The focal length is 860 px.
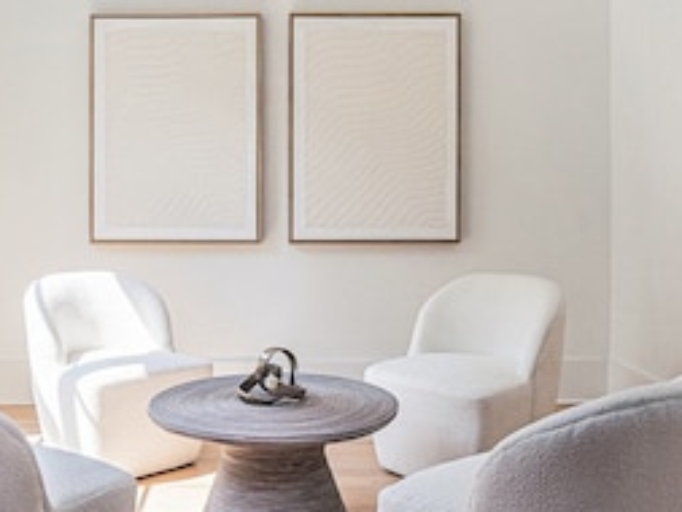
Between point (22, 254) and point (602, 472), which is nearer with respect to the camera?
point (602, 472)

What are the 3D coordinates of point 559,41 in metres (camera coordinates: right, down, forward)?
(1.17, -1.17, 4.66)

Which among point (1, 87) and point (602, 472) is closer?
point (602, 472)

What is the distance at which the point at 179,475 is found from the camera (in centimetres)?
355

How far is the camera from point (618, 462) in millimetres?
1710

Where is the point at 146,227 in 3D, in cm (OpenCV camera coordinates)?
(-105, -16, 453)

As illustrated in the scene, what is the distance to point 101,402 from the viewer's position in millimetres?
3324

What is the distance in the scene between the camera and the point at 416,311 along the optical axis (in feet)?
15.4

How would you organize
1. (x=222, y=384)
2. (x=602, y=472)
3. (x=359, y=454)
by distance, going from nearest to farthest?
(x=602, y=472) < (x=222, y=384) < (x=359, y=454)

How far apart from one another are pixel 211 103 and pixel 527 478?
10.5ft

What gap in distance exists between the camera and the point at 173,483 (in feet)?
11.3

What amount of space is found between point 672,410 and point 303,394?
141 centimetres

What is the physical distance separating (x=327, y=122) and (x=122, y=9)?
1277 millimetres

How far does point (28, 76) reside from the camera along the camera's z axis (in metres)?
4.49

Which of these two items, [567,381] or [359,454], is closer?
[359,454]

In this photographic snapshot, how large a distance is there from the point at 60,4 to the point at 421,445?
9.76 ft

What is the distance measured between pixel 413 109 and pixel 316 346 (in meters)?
1.38

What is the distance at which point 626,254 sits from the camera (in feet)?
14.9

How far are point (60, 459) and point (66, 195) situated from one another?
8.34ft

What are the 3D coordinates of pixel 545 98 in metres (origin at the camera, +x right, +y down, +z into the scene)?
(1.10, -0.87, 4.68)

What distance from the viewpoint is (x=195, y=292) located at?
4.64m

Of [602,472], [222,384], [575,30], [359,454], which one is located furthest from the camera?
[575,30]

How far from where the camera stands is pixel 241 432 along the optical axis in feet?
8.28
